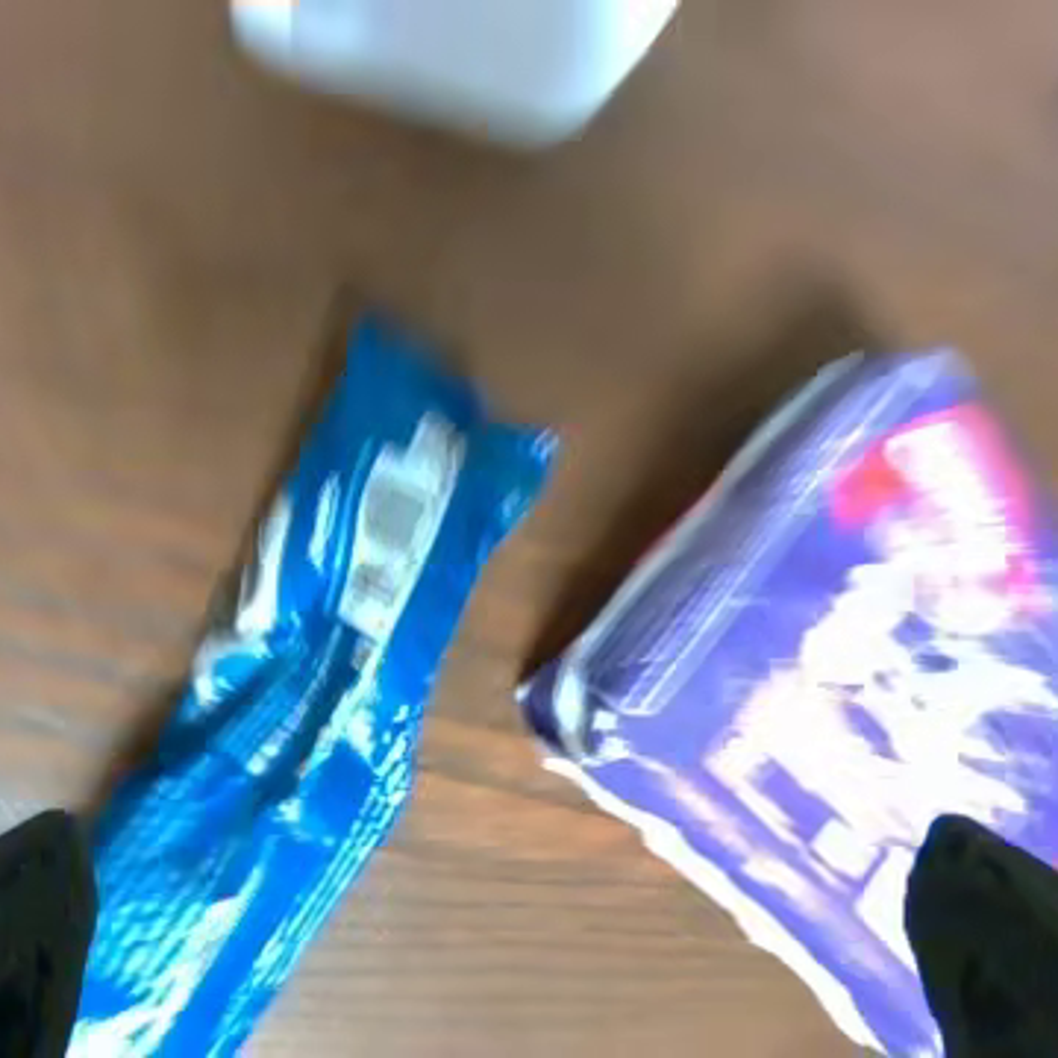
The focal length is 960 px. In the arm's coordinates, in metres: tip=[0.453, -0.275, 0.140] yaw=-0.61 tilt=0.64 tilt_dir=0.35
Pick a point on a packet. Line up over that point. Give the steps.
Packet: pixel (330, 677)
Where the gripper would land: (279, 721)
Offset right in the picture ≈ 0.010 m
Offset up in the picture ≈ 0.009 m
Picture right, in the arm's axes = (cos(yaw), sin(yaw)) = (cos(-0.61), sin(-0.61)) = (0.820, -0.573)
Picture up, in the arm's axes = (-sin(yaw), cos(yaw)) = (0.573, 0.820)
Move = offset right * picture right + offset up * picture up = 0.010 * (0.820, -0.573) + 0.009 * (0.573, 0.820) = (0.013, 0.002) m
New position = tip + move = (0.453, -0.275) + (0.013, 0.002) = (0.466, -0.273) m
Distance to move = sqrt(0.013^2 + 0.002^2) = 0.013 m
Already lined up (within 0.02 m)? 0.013 < 0.02, so yes
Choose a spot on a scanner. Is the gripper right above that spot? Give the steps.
Scanner: pixel (462, 45)
Where the gripper would land: (279, 721)
Offset right in the picture ≈ 0.034 m
Offset up in the picture ≈ 0.146 m
Picture right, in the arm's axes = (cos(yaw), sin(yaw)) = (cos(-0.61), sin(-0.61)) = (0.820, -0.573)
Picture up, in the arm's axes = (-sin(yaw), cos(yaw)) = (0.573, 0.820)
Move = offset right * picture right + offset up * picture up = 0.034 * (0.820, -0.573) + 0.146 * (0.573, 0.820) = (0.112, 0.100) m
New position = tip + move = (0.453, -0.275) + (0.112, 0.100) = (0.565, -0.175) m
Distance to move = sqrt(0.112^2 + 0.100^2) = 0.150 m
Lined up (within 0.02 m)? 0.150 >= 0.02, so no
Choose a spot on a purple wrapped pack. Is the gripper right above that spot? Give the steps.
Purple wrapped pack: pixel (874, 677)
Where the gripper would land: (279, 721)
Offset right in the picture ≈ 0.127 m
Offset up in the picture ≈ 0.008 m
Picture right, in the arm's axes = (cos(yaw), sin(yaw)) = (cos(-0.61), sin(-0.61)) = (0.820, -0.573)
Picture up, in the arm's axes = (-sin(yaw), cos(yaw)) = (0.573, 0.820)
Move = offset right * picture right + offset up * picture up = 0.127 * (0.820, -0.573) + 0.008 * (0.573, 0.820) = (0.109, -0.066) m
New position = tip + move = (0.453, -0.275) + (0.109, -0.066) = (0.562, -0.341) m
Distance to move = sqrt(0.109^2 + (-0.066)^2) = 0.127 m
Lined up (within 0.02 m)? 0.127 >= 0.02, so no
